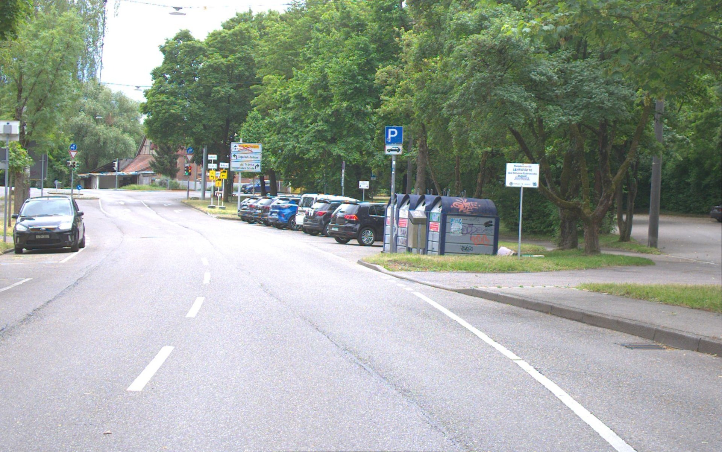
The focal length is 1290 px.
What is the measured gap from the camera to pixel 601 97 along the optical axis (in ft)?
95.9

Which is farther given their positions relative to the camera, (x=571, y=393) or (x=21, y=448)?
(x=571, y=393)

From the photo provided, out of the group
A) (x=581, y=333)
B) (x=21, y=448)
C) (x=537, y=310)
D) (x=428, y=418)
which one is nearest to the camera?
(x=21, y=448)

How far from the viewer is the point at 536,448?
8056 mm

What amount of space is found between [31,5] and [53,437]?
15994 millimetres

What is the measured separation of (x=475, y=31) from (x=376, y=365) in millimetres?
18849

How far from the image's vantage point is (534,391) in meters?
10.4

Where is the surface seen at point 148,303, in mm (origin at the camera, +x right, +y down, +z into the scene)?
(-2972, 1150, 18249)

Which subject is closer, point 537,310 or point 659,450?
point 659,450

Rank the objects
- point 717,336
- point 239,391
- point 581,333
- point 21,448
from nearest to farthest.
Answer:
point 21,448 < point 239,391 < point 717,336 < point 581,333

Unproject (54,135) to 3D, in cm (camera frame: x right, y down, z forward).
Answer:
(-1340, -375, 5683)

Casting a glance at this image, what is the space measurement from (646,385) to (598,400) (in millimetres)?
984

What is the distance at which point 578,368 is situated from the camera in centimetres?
1179

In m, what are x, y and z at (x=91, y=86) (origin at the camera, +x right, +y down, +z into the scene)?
(-11.88, -5.97, 57.27)

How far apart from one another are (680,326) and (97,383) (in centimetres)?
686

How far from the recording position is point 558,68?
2933cm

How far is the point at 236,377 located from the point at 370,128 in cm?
6019

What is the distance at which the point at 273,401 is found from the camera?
9686 millimetres

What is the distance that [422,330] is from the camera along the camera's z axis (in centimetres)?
1499

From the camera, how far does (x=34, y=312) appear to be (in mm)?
17027

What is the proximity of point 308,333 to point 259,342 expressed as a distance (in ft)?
3.04

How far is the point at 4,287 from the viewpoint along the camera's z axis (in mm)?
21891

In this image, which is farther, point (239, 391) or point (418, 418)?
point (239, 391)
